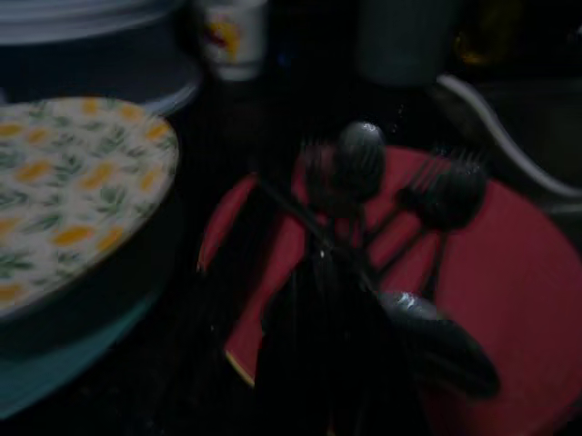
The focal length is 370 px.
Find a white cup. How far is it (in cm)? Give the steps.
Pixel: (235, 23)
Edge pixels: (203, 40), (265, 40)
Size in the image = 265 − 203 = 62 px
Actual size ≈ 7.1 cm
Distance from the camera = focal length × actual size ÷ size in the image = 370 × 7.1 ÷ 62 = 42.4 cm
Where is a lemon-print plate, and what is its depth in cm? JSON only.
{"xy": [87, 163], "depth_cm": 21.7}
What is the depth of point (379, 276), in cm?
21.2
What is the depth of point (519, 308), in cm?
19.5
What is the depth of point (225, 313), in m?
0.182
